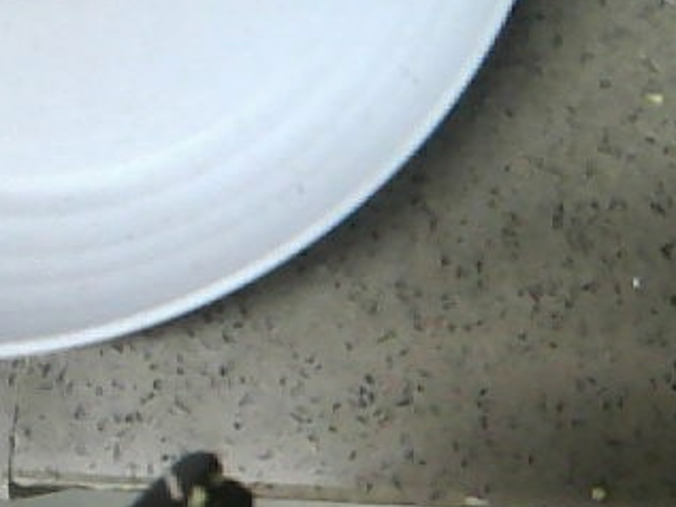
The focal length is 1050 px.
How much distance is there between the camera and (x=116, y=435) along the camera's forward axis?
0.23 m

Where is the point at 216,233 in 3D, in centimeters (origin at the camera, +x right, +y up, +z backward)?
(-2.4, 0.4, -21.8)

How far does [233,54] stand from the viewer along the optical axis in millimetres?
234

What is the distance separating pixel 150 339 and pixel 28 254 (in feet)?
0.10

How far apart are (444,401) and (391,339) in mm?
17

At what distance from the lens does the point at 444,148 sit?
22.7cm

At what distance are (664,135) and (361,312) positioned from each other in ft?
0.25

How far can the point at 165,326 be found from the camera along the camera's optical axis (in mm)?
229

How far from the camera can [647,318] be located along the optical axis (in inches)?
8.45

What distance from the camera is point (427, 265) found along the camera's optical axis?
0.732 ft

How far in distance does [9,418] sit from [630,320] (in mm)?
131

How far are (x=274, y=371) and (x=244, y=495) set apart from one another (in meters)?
0.11

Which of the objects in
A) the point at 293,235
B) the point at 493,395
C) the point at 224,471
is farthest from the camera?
the point at 493,395

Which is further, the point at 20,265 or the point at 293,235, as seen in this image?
the point at 20,265

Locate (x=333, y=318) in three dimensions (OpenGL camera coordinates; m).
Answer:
(-0.001, -0.014, -0.224)

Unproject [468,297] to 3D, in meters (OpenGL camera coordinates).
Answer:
(0.027, -0.009, -0.221)

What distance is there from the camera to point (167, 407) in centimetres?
22.6

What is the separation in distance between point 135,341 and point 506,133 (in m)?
0.09

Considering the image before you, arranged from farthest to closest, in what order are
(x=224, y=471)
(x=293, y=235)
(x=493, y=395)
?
(x=493, y=395) → (x=293, y=235) → (x=224, y=471)

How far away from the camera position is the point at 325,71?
229mm

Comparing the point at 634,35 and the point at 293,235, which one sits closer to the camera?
the point at 293,235

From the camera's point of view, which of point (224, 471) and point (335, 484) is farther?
point (335, 484)

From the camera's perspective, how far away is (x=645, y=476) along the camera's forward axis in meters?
0.21
